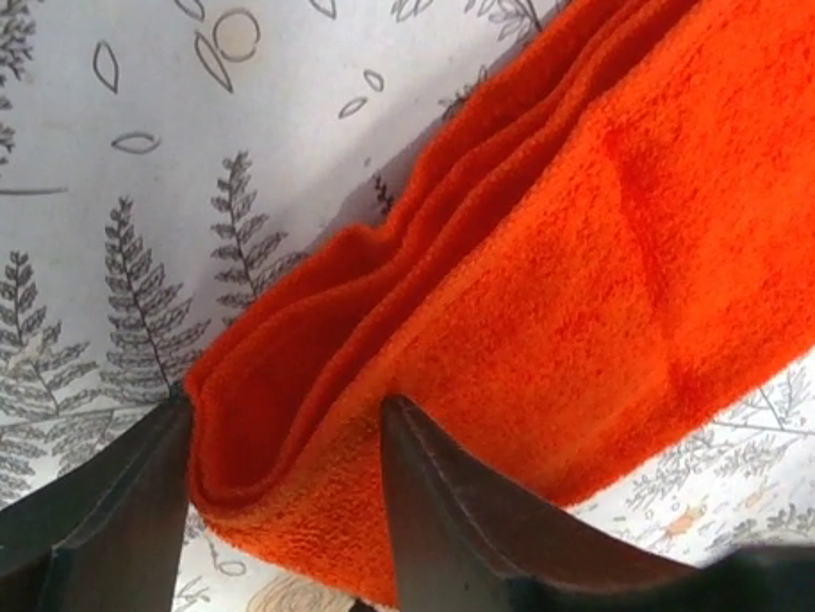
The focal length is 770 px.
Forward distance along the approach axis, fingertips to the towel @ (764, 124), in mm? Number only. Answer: 47
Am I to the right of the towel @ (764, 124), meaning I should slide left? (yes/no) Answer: No.
